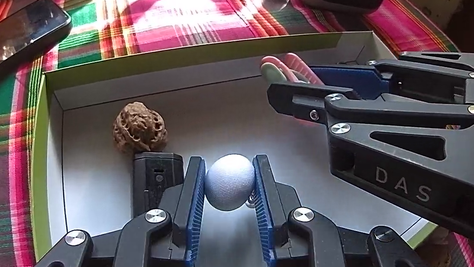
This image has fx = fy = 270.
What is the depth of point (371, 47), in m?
0.197
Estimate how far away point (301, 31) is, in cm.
23.9
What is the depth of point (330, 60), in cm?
20.3
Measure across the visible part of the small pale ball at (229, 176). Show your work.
Real size ≈ 2.5 cm
Opposite edges: (229, 154), (229, 211)
Size in the image = 211 - 154 = 57 px
